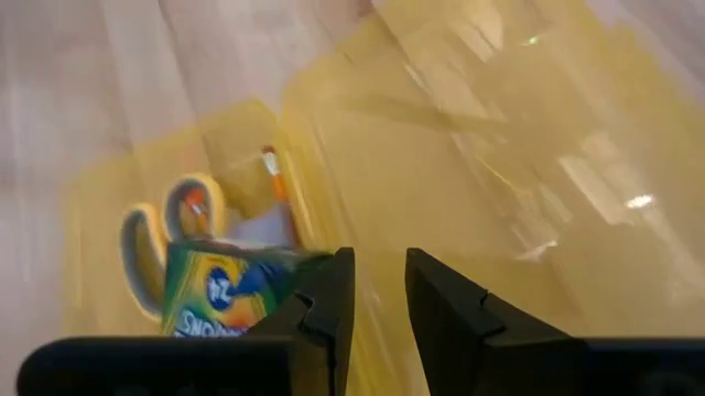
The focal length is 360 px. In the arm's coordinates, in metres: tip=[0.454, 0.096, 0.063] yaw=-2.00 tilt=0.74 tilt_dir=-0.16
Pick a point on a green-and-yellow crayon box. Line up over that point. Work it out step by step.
Green-and-yellow crayon box: at (226, 292)
Going straight down, the gripper lands at: (406, 288)
Error right in the image ≈ -0.068 m
Error up in the image ≈ -0.006 m
Image right, in the arm's axes = (cos(yaw), sin(yaw)) = (cos(-2.00), sin(-2.00)) = (-0.416, -0.909)
Image up, in the arm's axes = (-sin(yaw), cos(yaw)) = (0.909, -0.416)
Move = error right × image right + error up × image up = -0.068 × (-0.416, -0.909) + (-0.006) × (0.909, -0.416) = (0.023, 0.064) m
Target = tip + move = (0.454, 0.096) + (0.023, 0.064) = (0.477, 0.160) m
Distance to move = √(0.023² + 0.064²) = 0.068 m
Already lined up (within 0.02 m)? 0.068 ≥ 0.02, so no
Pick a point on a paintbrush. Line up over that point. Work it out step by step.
Paintbrush: at (273, 176)
Going straight down, the gripper lands at: (406, 288)
Error right in the image ≈ -0.074 m
Error up in the image ≈ 0.065 m
Image right, in the arm's axes = (cos(yaw), sin(yaw)) = (cos(-2.00), sin(-2.00)) = (-0.416, -0.909)
Image up, in the arm's axes = (-sin(yaw), cos(yaw)) = (0.909, -0.416)
Move = error right × image right + error up × image up = -0.074 × (-0.416, -0.909) + 0.065 × (0.909, -0.416) = (0.090, 0.040) m
Target = tip + move = (0.454, 0.096) + (0.090, 0.040) = (0.544, 0.136) m
Distance to move = √(0.090² + 0.040²) = 0.098 m
Already lined up (within 0.02 m)? 0.098 ≥ 0.02, so no
